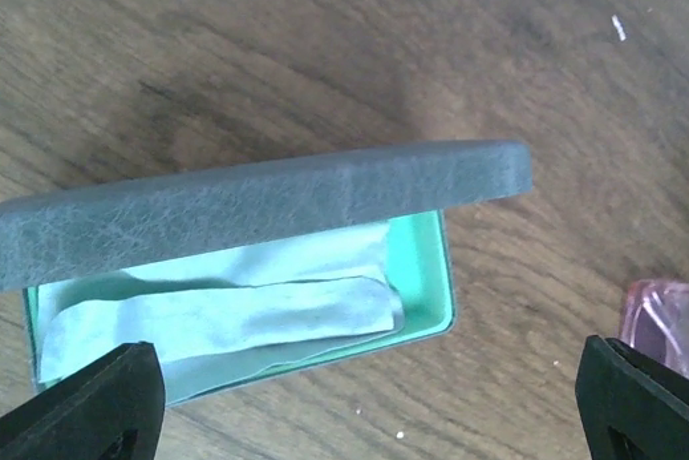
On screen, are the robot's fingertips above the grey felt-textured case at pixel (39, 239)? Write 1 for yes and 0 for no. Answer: 0.
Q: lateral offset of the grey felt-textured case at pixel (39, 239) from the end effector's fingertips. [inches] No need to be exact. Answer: I need to move sideways to line up with the grey felt-textured case at pixel (39, 239), and the move is 3 in to the left.
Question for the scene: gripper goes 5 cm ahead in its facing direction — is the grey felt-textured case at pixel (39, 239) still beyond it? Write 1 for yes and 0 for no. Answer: 0
